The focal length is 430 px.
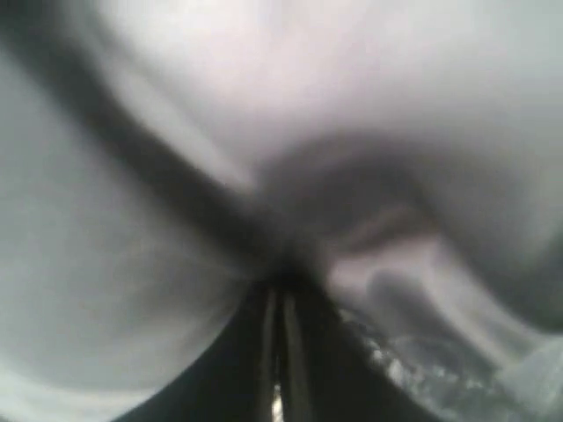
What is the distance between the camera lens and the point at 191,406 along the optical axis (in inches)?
2.38

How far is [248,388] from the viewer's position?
67 mm

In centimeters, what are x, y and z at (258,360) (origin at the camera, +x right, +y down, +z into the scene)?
(-0.4, 3.0, 7.7)

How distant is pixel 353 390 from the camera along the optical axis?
0.221 ft

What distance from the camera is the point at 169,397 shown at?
0.206 feet

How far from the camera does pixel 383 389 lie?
2.68 inches

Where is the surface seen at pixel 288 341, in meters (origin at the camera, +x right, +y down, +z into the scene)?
(0.002, 0.031, 0.090)

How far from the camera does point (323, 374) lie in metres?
0.072

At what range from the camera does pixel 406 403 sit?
0.064 metres

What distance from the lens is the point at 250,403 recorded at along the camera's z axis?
63 millimetres

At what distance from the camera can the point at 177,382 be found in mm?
68
